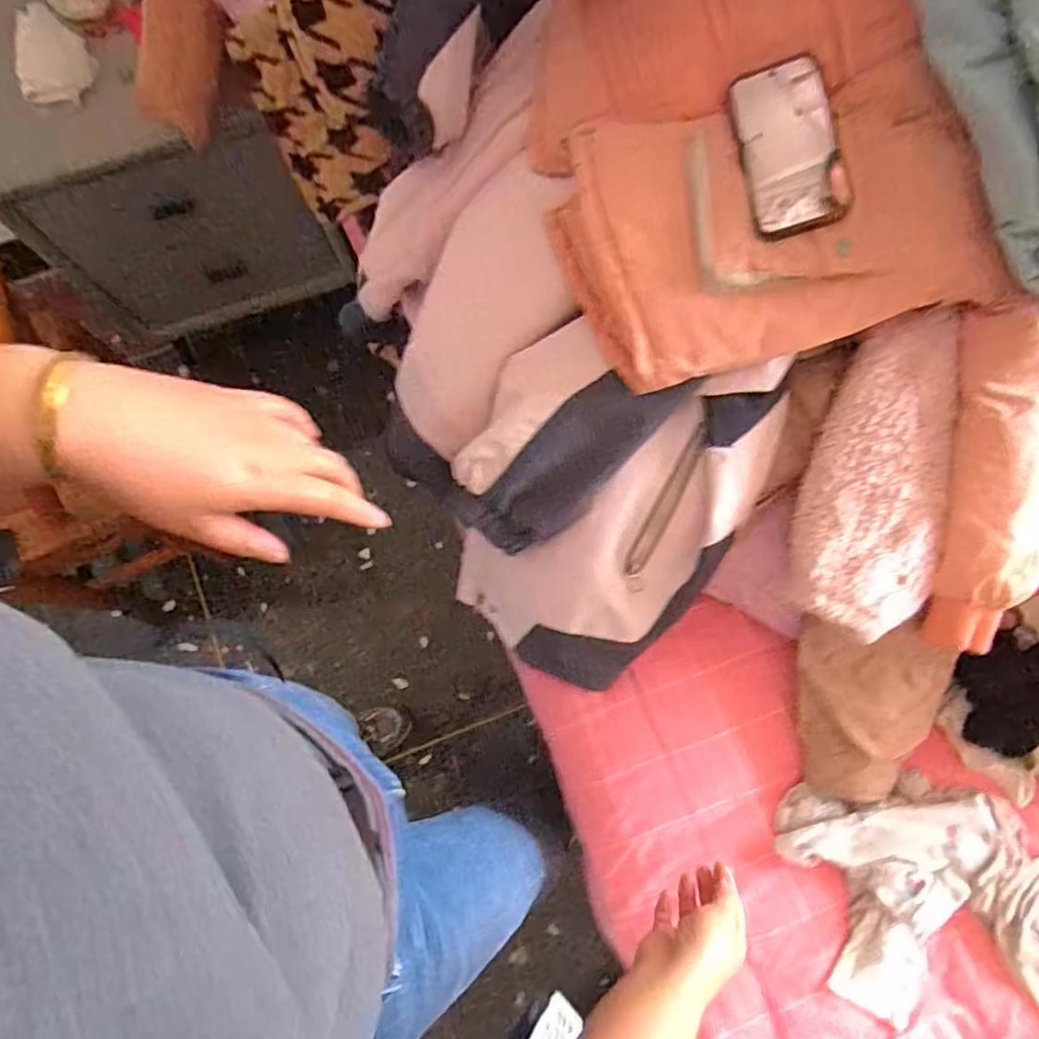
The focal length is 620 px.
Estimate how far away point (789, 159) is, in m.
0.499
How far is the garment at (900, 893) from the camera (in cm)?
63.9
